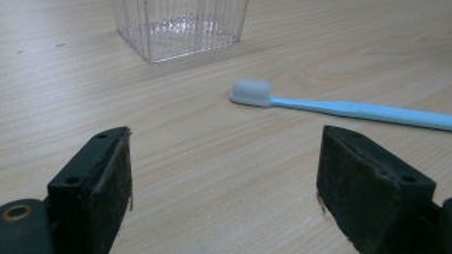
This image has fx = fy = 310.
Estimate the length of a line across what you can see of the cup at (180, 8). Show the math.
Real size ≈ 11.3 cm
Opposite edges: (115, 8), (245, 8)
Apparent size = 245 − 115 = 130 px
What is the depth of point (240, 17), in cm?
27.4
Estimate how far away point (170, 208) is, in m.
0.149
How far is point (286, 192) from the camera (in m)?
0.160
